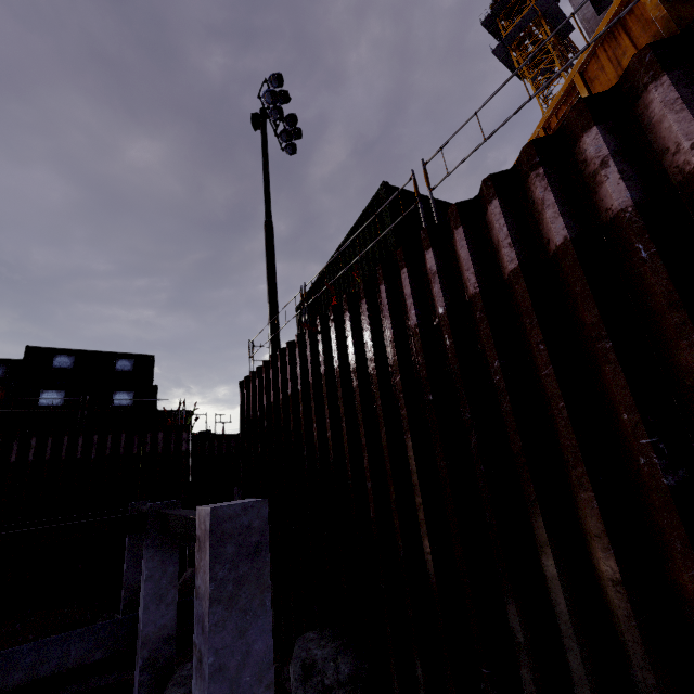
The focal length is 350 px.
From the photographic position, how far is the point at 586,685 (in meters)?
2.79

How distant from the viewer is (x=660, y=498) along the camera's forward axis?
8.30 ft

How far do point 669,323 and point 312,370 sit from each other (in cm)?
550

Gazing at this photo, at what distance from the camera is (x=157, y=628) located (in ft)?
22.0

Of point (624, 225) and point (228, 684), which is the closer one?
point (624, 225)

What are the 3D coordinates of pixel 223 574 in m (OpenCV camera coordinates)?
(-1.19, 2.20, 3.37)

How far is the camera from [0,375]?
19422 millimetres

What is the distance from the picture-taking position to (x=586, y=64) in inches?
178

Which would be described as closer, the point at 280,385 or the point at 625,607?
the point at 625,607

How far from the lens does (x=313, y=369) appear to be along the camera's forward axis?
7.09 m

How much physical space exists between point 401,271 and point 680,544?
156 inches

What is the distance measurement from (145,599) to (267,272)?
9.08m

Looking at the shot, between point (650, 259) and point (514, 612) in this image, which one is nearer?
point (650, 259)

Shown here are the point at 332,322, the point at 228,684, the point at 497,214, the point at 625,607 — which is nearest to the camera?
the point at 625,607

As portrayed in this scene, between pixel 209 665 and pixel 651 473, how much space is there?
157 inches

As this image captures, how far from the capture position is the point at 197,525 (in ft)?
12.6

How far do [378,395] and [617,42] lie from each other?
5207 millimetres

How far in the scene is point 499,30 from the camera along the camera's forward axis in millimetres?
37312

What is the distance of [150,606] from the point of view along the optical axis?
6.75 m

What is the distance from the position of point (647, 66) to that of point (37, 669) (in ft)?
42.8

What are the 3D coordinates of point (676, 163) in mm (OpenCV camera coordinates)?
(2562, -1431, 2701)

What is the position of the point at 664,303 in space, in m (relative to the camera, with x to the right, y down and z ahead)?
(2.39, -0.33, 2.62)

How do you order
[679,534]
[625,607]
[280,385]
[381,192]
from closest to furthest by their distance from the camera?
[679,534], [625,607], [381,192], [280,385]
